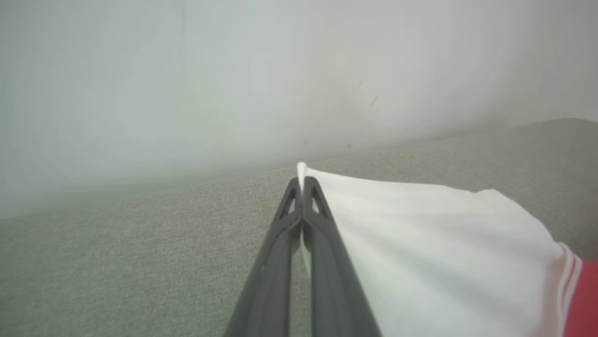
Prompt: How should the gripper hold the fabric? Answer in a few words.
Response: Pinch it by the edge

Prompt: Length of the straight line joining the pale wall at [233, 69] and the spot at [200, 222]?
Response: I'd say 0.192 m.

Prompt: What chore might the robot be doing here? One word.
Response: Folding

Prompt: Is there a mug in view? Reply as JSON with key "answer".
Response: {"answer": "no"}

